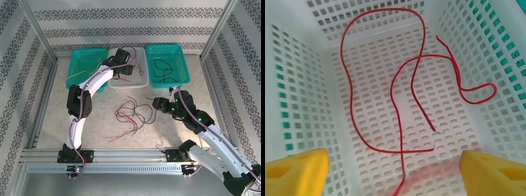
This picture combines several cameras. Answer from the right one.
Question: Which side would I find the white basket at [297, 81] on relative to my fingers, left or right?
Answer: left

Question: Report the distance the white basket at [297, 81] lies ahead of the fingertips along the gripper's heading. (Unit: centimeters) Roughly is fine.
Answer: ~11 cm

